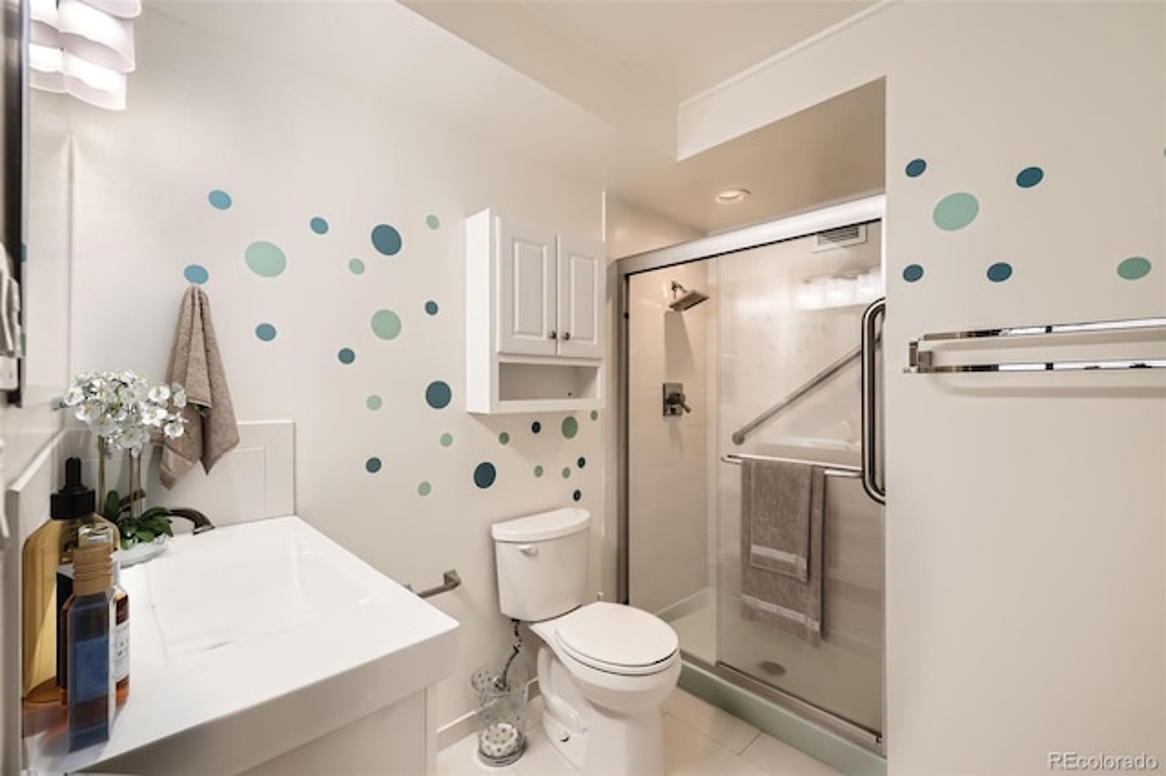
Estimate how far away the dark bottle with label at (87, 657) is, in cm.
48.5
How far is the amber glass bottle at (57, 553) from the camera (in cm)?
51.6
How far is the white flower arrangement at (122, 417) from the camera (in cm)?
97.0
